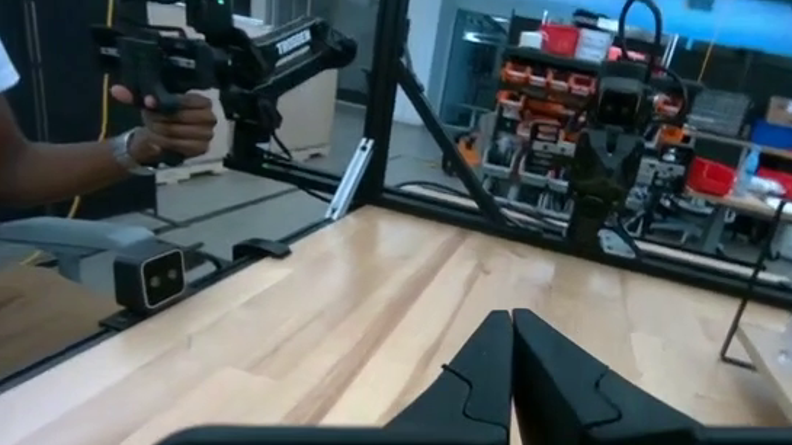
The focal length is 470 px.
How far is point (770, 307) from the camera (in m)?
0.68
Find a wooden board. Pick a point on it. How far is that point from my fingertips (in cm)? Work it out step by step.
Where the fingertips would meet: at (508, 327), depth ≈ 10.9 cm
Wooden board: at (320, 338), depth ≈ 40.7 cm
Forward = object depth − fingertip depth = 40.7 − 10.9 = 29.8 cm
Right of the fingertips ≈ -13.4 cm
Down from the fingertips ≈ 6.0 cm
Straight-line distance = √(forward² + right² + down²) = √(29.8² + (-13.4)² + 6.0²) = 33.2 cm
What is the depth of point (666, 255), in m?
0.77
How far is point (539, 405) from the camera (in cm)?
7.7
